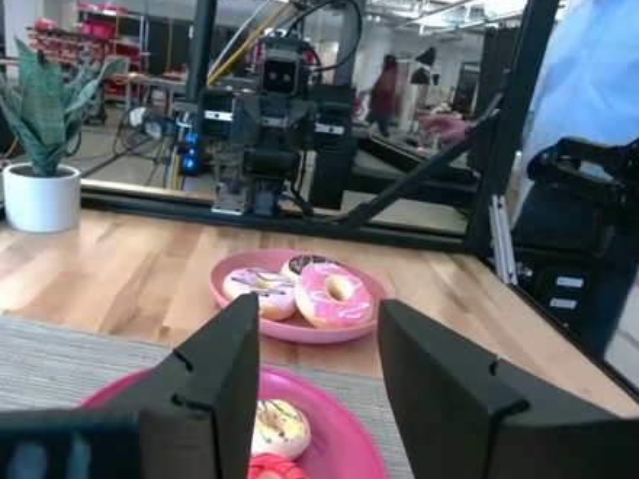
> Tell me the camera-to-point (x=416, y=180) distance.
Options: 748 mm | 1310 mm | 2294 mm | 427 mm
748 mm
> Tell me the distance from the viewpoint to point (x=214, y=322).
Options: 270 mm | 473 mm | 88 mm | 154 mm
88 mm
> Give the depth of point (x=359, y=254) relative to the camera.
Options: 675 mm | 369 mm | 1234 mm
675 mm
